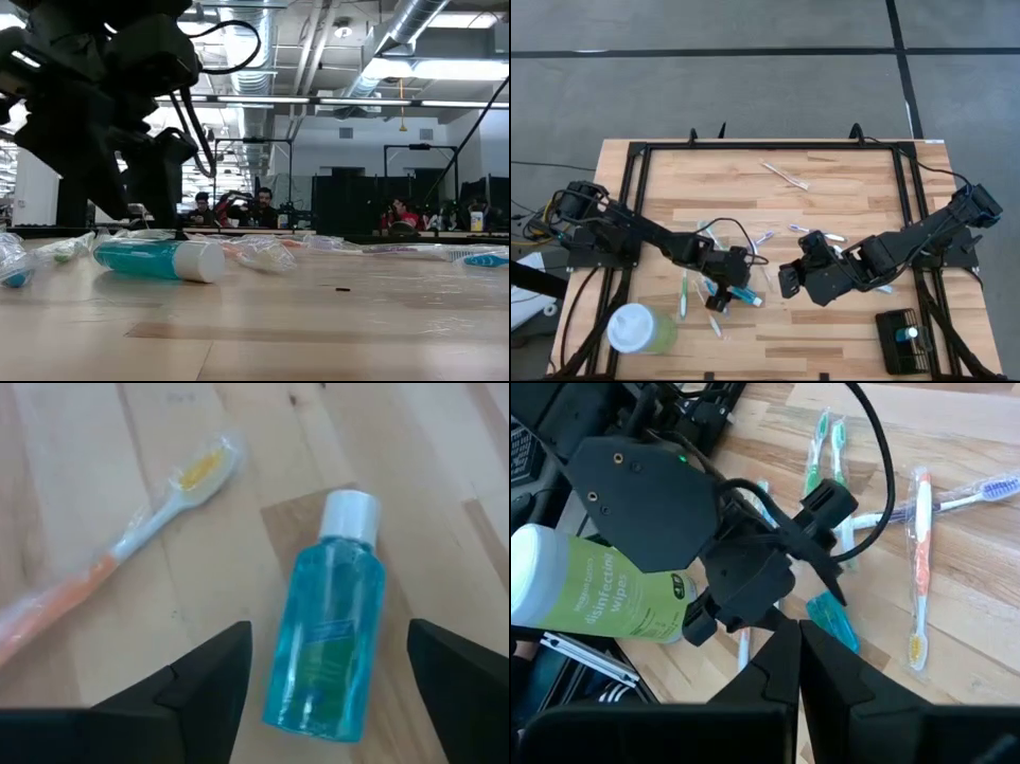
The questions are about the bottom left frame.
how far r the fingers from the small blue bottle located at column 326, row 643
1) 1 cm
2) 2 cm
1) 1 cm
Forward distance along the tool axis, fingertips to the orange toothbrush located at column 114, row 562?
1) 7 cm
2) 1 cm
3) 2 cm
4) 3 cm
4) 3 cm
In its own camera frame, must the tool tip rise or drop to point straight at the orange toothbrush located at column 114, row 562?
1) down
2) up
2) up
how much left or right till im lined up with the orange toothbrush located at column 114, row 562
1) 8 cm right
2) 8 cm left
2) 8 cm left
